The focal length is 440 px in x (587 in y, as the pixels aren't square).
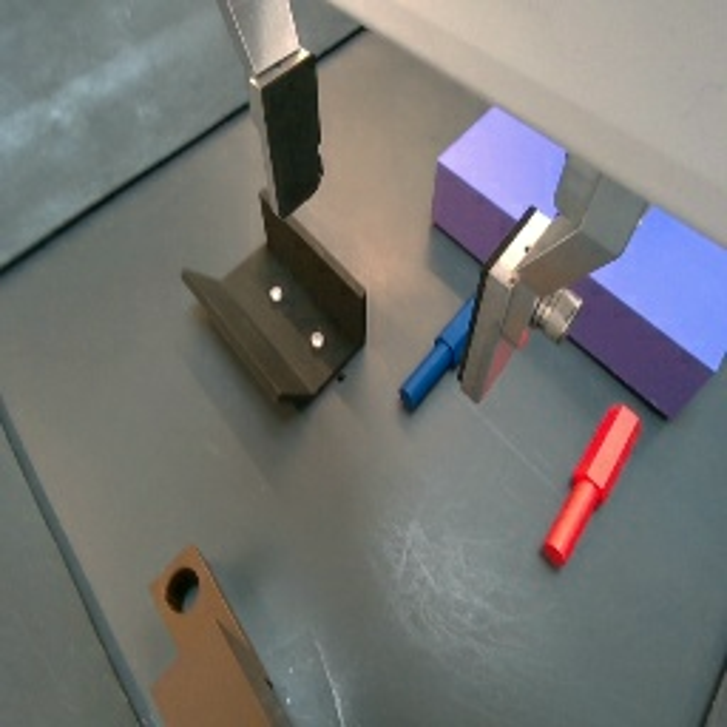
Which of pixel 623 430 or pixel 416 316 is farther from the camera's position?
pixel 416 316

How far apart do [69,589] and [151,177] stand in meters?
0.305

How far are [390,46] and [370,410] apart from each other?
387mm

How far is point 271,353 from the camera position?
0.337 meters

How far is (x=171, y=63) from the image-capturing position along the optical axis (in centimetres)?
45.3

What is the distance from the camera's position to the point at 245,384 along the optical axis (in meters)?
0.343

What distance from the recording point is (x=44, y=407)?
33.4 centimetres

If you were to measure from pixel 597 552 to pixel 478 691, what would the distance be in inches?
4.17

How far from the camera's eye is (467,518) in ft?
0.977

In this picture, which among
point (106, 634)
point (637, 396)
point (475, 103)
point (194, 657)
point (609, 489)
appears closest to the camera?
point (194, 657)

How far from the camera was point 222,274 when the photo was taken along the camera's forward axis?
39.1cm

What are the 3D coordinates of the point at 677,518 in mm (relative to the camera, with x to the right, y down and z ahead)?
(218, 79, 297)

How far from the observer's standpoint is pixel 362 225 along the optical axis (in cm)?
41.6

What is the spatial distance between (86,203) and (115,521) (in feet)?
0.816

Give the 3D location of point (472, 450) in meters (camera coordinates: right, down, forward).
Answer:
(0.085, 0.047, 0.319)

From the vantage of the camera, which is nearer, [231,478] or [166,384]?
[231,478]

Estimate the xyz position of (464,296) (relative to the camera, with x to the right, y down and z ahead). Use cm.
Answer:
(9.3, -4.3, 37.9)

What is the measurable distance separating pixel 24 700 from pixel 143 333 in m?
0.204

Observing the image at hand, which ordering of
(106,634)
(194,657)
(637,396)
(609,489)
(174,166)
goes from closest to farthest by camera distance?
(194,657) < (106,634) < (609,489) < (637,396) < (174,166)

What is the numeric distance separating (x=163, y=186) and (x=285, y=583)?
1.059ft

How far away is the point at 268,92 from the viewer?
0.139 meters

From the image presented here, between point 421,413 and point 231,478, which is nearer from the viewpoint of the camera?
point 231,478

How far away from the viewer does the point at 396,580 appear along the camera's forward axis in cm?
28.1
